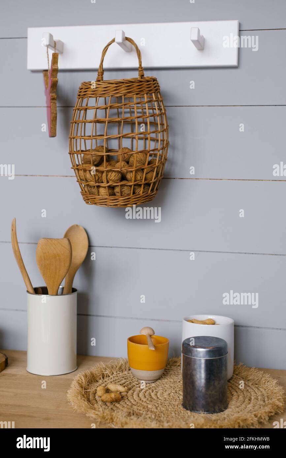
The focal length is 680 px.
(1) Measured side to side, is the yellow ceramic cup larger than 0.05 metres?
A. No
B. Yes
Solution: B
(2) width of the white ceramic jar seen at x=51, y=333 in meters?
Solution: 0.1 metres
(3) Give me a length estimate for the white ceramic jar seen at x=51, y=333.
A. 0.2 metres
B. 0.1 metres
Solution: A
